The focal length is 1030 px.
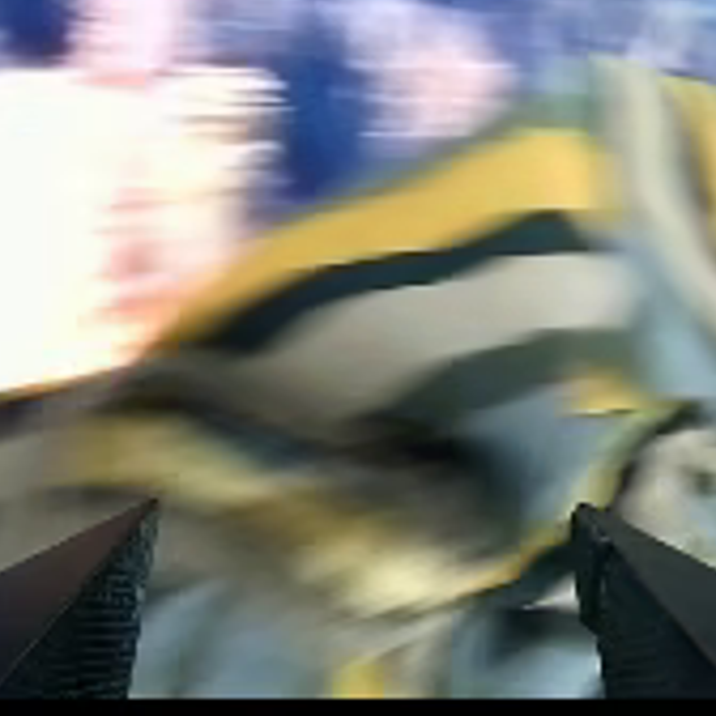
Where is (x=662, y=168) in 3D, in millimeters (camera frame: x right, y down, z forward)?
(111, -69, 374)

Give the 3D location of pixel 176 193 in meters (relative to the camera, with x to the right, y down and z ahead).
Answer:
(-0.047, -0.043, 0.266)

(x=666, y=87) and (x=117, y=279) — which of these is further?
(x=666, y=87)

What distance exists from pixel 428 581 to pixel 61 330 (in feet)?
0.456

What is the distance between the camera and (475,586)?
0.332m

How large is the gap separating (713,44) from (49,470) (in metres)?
0.280

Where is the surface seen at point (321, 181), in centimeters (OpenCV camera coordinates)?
(-1.0, -5.0, 29.0)

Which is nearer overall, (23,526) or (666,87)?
(23,526)

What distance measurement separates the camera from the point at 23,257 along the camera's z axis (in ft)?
0.810

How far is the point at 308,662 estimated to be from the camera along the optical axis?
302 mm

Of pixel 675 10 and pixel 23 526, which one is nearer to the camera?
pixel 23 526

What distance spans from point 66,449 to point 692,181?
0.252 metres

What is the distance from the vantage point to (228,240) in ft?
0.908

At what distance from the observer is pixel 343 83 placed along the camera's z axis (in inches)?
11.39

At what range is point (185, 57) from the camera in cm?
26.1

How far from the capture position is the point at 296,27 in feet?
0.911

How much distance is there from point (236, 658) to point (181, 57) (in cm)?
16.7

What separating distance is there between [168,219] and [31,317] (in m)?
0.043

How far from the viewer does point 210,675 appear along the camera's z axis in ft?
0.957

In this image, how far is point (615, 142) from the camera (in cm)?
35.7

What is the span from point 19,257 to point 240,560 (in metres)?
0.103
